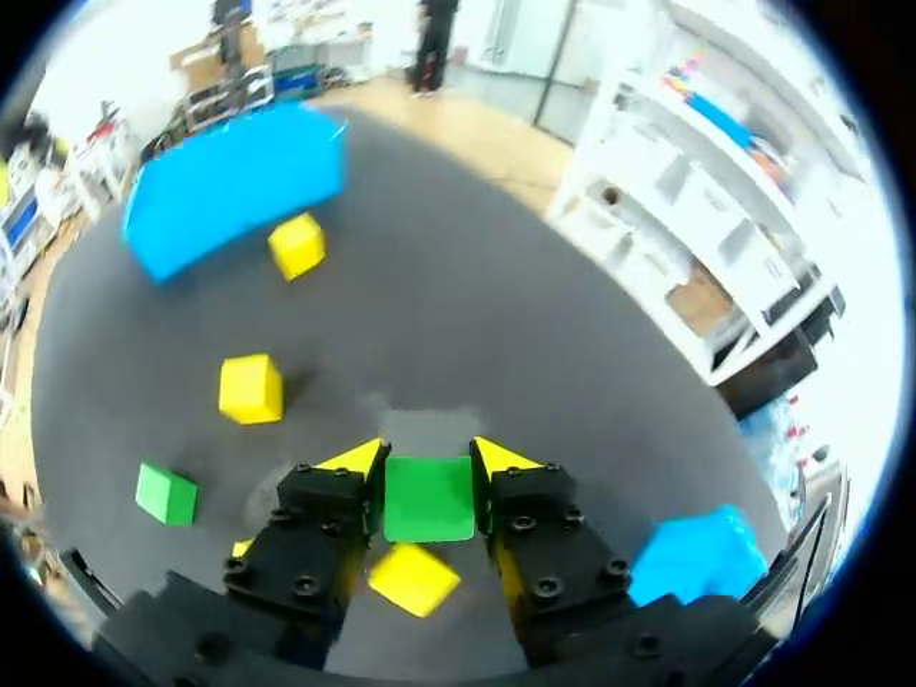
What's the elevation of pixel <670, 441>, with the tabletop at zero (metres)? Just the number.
0.00

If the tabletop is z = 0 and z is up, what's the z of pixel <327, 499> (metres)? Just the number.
0.10

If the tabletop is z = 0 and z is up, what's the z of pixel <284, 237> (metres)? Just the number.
0.03

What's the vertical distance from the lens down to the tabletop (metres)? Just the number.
0.18

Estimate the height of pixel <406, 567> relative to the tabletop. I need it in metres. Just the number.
0.03

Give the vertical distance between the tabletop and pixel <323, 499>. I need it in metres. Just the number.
0.10

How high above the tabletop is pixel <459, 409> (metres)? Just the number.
0.00

